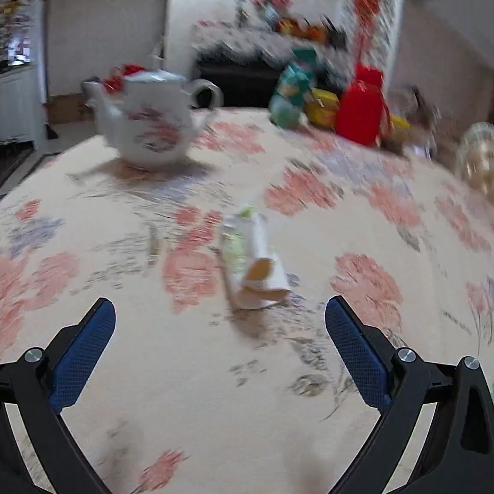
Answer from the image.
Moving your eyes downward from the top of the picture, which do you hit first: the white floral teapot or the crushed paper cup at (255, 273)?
The white floral teapot
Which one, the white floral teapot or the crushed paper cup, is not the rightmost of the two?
The white floral teapot
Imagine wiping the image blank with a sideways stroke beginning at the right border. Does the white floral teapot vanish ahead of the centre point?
No
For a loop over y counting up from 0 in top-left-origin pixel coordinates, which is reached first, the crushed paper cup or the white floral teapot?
The white floral teapot
